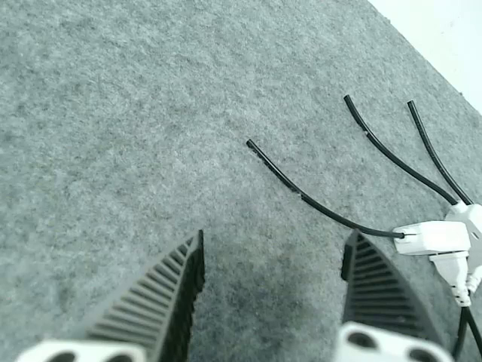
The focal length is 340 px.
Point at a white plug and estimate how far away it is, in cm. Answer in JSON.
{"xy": [425, 237], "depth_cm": 23.0}
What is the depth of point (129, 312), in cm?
8.2
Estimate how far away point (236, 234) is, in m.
0.192
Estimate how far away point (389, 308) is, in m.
0.088
